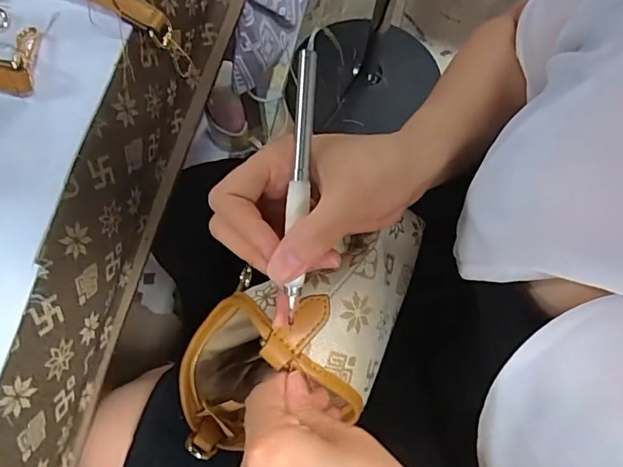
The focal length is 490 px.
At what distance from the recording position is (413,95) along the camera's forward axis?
3.741 feet

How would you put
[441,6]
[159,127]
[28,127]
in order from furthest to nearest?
[441,6], [159,127], [28,127]

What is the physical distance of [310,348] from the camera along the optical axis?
10.60 inches

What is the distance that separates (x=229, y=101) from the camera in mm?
833

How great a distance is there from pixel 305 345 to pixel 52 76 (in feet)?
0.758

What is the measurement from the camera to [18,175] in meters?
0.293

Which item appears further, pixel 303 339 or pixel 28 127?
pixel 28 127

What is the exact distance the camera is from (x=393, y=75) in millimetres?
1092

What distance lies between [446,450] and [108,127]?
1.278 feet

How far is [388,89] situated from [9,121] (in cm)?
91.2

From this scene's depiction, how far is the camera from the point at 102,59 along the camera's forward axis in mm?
317

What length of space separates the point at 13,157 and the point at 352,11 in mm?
1071

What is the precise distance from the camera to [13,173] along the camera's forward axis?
0.294 m

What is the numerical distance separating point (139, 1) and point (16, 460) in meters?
0.294

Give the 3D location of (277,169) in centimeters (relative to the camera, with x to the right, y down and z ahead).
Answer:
(-1.7, -3.3, 25.0)

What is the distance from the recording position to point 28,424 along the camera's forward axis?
0.288 meters

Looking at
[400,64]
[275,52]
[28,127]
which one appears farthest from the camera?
[400,64]

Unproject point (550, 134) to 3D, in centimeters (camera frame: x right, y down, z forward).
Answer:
(11.5, -4.8, 23.5)

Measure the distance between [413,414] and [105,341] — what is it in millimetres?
282

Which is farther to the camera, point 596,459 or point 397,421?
point 397,421

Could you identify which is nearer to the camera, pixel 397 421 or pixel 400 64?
pixel 397 421

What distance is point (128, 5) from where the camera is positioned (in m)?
0.322

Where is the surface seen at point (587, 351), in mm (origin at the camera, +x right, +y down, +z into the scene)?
(109, 46, 192)
